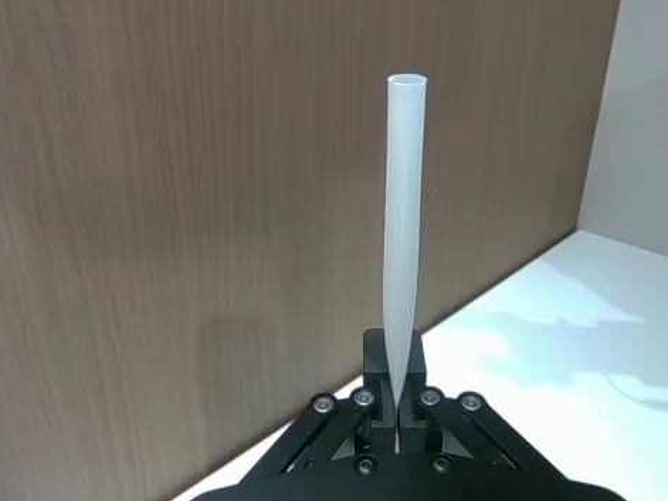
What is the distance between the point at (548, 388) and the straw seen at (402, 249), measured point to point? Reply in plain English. Somewhere around 393 mm.
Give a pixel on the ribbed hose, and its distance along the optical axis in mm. There isn't a ribbed hose in this view.
